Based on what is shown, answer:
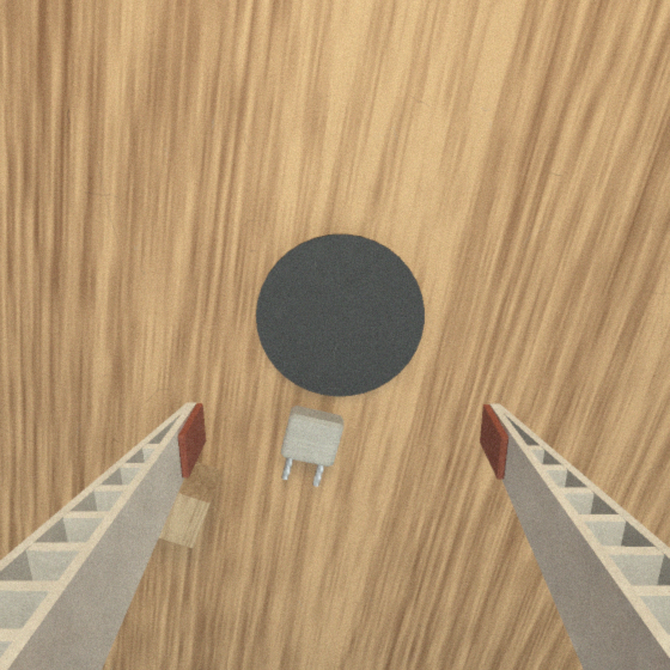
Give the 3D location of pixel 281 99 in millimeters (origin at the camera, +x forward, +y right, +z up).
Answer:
(260, -26, 114)

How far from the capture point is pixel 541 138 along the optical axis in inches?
10.50

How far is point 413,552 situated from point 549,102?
27.4cm

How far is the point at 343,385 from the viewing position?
0.305m

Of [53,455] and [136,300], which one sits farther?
[53,455]

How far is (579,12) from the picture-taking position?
249 millimetres

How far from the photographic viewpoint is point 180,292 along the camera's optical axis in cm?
29.1

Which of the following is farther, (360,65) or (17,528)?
(17,528)

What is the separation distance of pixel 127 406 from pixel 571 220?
0.875 feet

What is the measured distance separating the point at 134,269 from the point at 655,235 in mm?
276

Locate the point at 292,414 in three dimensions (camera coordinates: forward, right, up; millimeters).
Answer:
(302, -24, -45)

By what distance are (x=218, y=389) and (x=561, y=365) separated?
0.648 feet

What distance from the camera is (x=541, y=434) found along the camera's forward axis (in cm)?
32.1

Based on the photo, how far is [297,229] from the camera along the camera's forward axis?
0.280 metres

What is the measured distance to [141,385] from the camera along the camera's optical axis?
12.15 inches

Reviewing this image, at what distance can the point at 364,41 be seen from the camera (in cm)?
25.2
